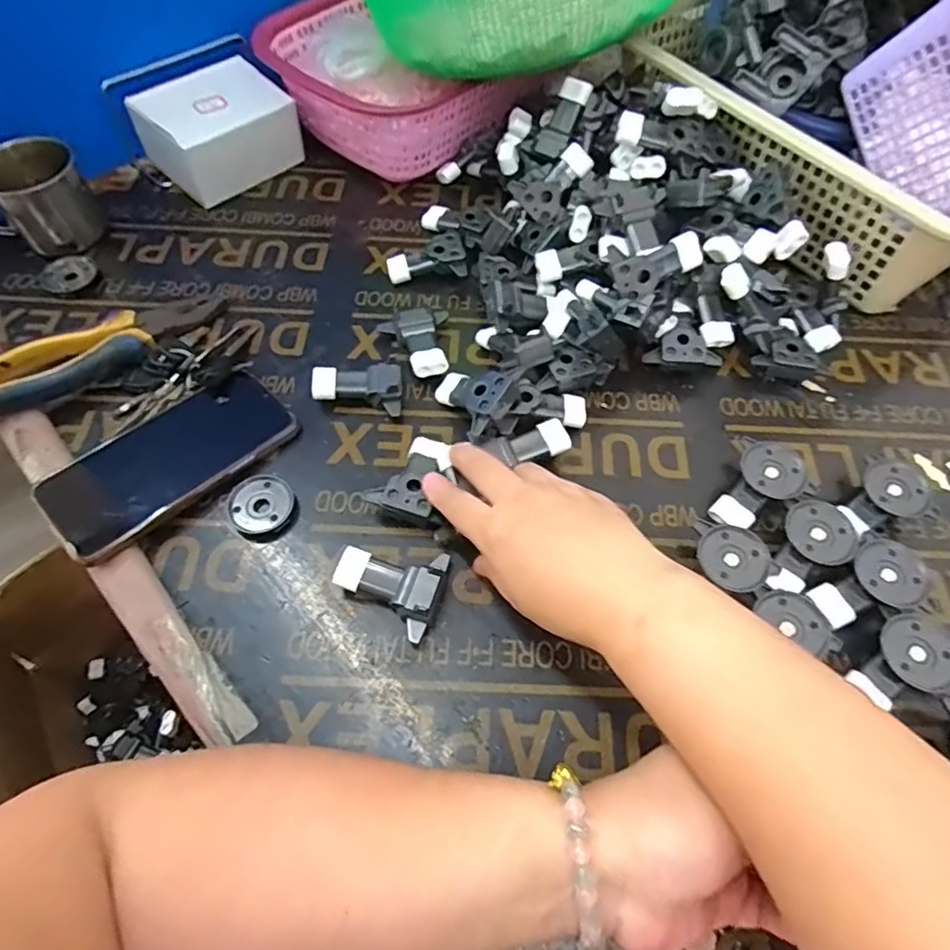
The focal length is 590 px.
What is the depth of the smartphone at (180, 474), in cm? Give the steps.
Edges: (55, 530), (274, 395)
True span across the line of sight ≈ 17.8 cm
Apparent span = √((274 - 55)² + (530 - 395)²) = 257 px
Distance from the camera = focal length · true span / apparent span = 590 · 17.8 / 257 = 40.9 cm
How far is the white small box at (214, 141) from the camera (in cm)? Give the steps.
Edges: (152, 162), (291, 97)
True span across the line of sight ≈ 14.6 cm
Apparent span = √((291 - 152)² + (162 - 97)²) = 153 px
Distance from the camera = focal length · true span / apparent span = 590 · 14.6 / 153 = 56.3 cm
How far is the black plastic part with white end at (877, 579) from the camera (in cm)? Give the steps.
Edges: (831, 627), (916, 556)
True span across the line of sight ≈ 7.1 cm
Apparent span = √((916 - 831)² + (627 - 556)²) = 111 px
Distance from the camera = focal length · true span / apparent span = 590 · 7.1 / 111 = 37.7 cm
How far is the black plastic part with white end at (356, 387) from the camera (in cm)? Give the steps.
Edges: (310, 383), (403, 391)
True span across the line of sight ≈ 7.0 cm
Apparent span = √((403 - 310)² + (391 - 383)²) = 93 px
Distance from the camera = focal length · true span / apparent span = 590 · 7.0 / 93 = 44.4 cm
